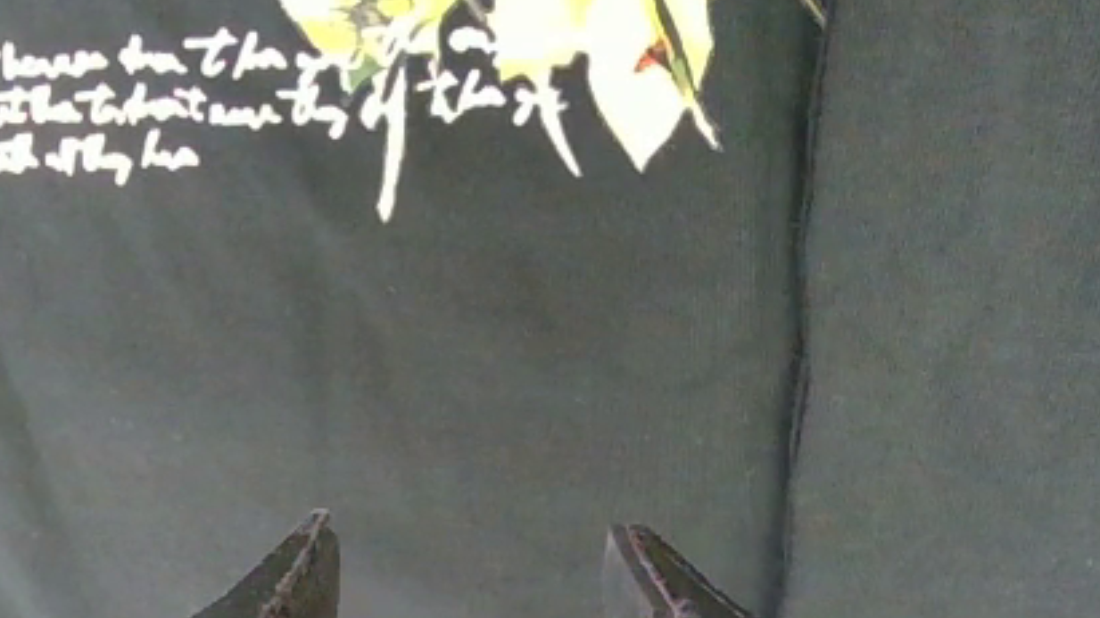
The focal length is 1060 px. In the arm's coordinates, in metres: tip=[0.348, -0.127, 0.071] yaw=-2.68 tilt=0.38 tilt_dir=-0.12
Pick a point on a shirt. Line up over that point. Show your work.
Shirt: at (1037, 295)
Spot straight below the gripper: (579, 322)
Error right in the image: about 0.072 m
Error up in the image: about 0.021 m
Image right, in the arm's axes = (cos(yaw), sin(yaw)) = (cos(-2.68), sin(-2.68)) = (-0.895, -0.445)
Image up, in the arm's axes = (-sin(yaw), cos(yaw)) = (0.445, -0.895)
Move = error right * image right + error up * image up = 0.072 * (-0.895, -0.445) + 0.021 * (0.445, -0.895) = (-0.055, -0.051) m
New position = tip + move = (0.348, -0.127) + (-0.055, -0.051) = (0.293, -0.178) m
Length of the move = sqrt((-0.055)^2 + (-0.051)^2) = 0.075 m
Lined up already (within 0.02 m)? 0.075 >= 0.02, so no
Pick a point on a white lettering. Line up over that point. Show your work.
White lettering: at (236, 116)
Spot straight below the gripper: (579, 322)
Error right in the image: about -0.064 m
Error up in the image: about 0.032 m
Image right, in the arm's axes = (cos(yaw), sin(yaw)) = (cos(-2.68), sin(-2.68)) = (-0.895, -0.445)
Image up, in the arm's axes = (-sin(yaw), cos(yaw)) = (0.445, -0.895)
Move = error right * image right + error up * image up = -0.064 * (-0.895, -0.445) + 0.032 * (0.445, -0.895) = (0.072, 0.000) m
New position = tip + move = (0.348, -0.127) + (0.072, 0.000) = (0.420, -0.127) m
Length of the move = sqrt(0.072^2 + 0.000^2) = 0.072 m
Lined up already (within 0.02 m)? 0.072 >= 0.02, so no
